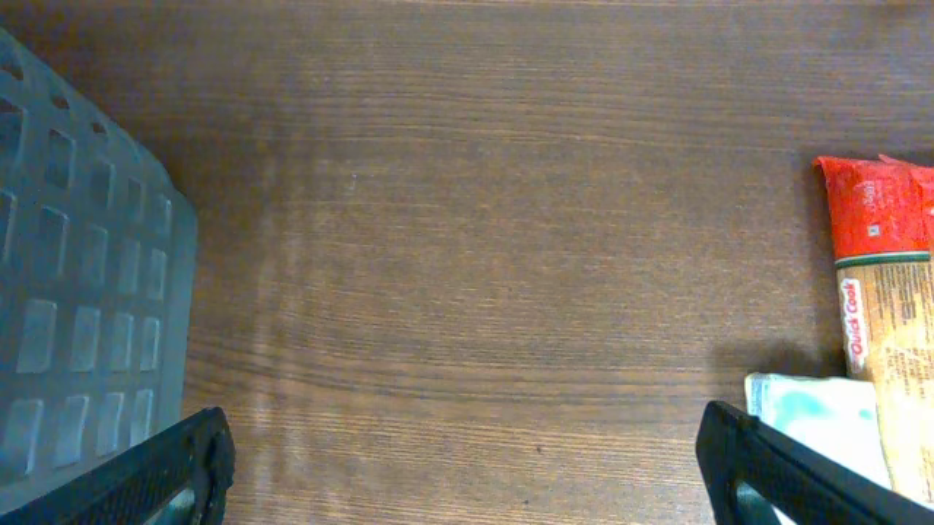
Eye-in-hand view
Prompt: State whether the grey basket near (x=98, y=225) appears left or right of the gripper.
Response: left

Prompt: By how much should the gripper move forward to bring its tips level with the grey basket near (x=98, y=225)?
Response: 0.131m

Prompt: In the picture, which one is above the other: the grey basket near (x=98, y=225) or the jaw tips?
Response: the grey basket near (x=98, y=225)

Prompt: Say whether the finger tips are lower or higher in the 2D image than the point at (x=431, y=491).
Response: higher

